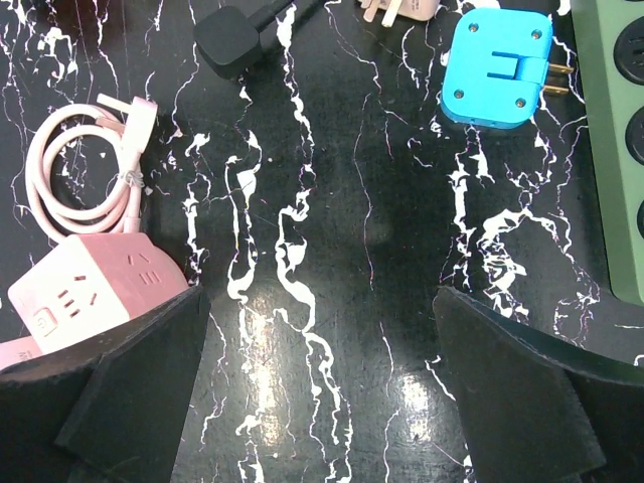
Would telling the robot to swing its gripper leftward in the camera frame send it away from it or toward it, with respect to the black plug at pixel (x=226, y=35)?
toward it
In a mirrored copy of this image, which would be further left, the green power strip at pixel (x=614, y=98) or the black plug at pixel (x=226, y=35)?
the green power strip
Could a small rightward step, from the camera's view, help line the gripper up with the green power strip at pixel (x=614, y=98)?
yes
Would lifting the blue adapter at pixel (x=497, y=64) straight up in the picture leave it on the left side of the image?
no
